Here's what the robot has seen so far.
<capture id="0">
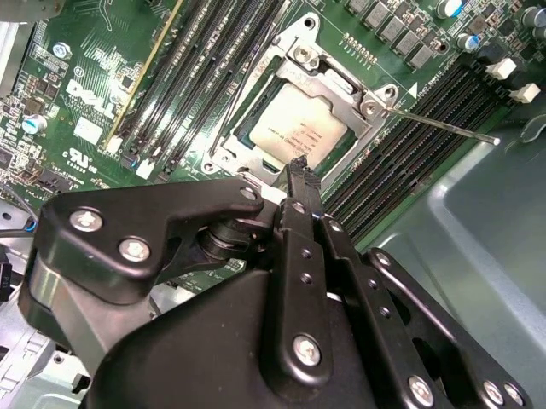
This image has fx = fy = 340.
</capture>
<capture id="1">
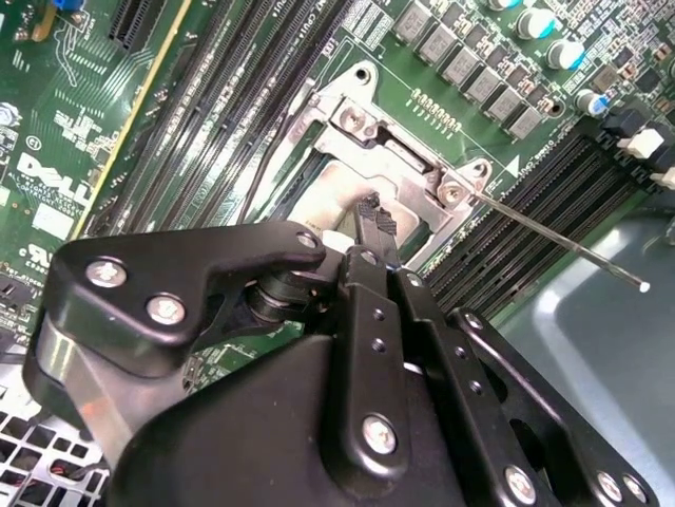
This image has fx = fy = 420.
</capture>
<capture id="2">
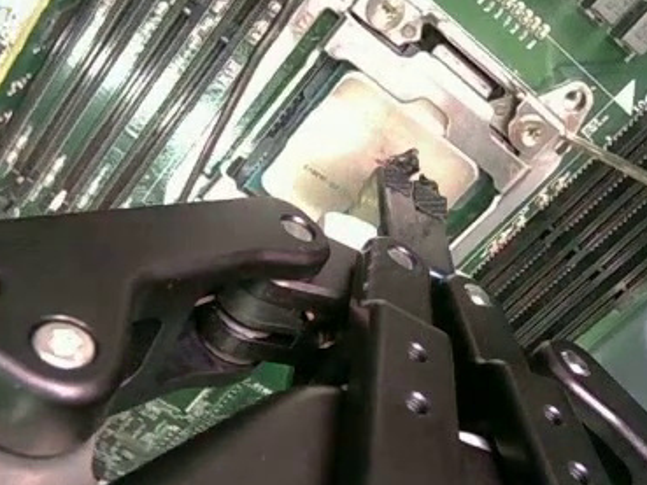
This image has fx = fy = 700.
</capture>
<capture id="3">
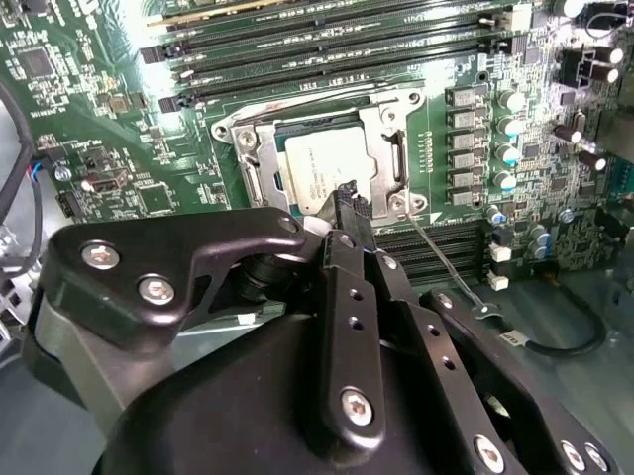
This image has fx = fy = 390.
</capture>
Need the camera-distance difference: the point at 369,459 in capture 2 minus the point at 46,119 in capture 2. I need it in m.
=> -0.097
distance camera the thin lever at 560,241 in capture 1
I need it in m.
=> 0.115
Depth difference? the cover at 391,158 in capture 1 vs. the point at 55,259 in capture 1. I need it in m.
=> 0.078
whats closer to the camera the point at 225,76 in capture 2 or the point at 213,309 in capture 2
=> point at 213,309 in capture 2
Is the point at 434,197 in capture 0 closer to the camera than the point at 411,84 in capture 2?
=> No.
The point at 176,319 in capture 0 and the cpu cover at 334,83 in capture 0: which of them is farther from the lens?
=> cpu cover at 334,83 in capture 0
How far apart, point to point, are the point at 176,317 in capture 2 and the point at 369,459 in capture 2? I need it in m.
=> 0.041
